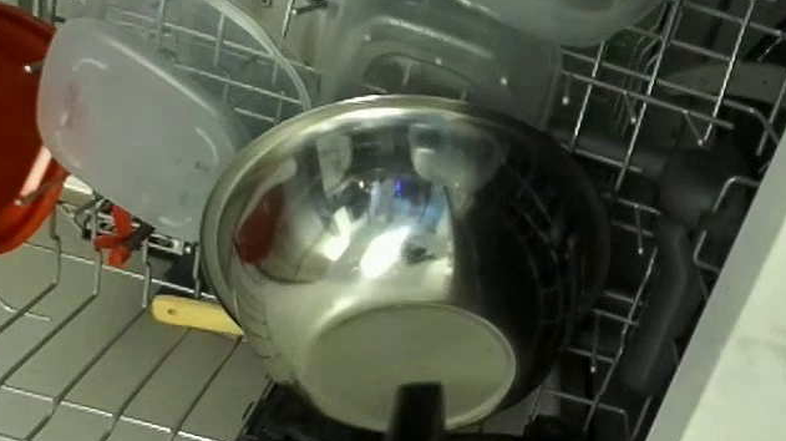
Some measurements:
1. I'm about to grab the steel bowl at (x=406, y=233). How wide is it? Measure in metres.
0.241 m
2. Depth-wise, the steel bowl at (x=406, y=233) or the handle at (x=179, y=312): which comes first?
the steel bowl
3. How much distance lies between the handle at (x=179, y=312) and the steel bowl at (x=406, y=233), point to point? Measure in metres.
0.280 m
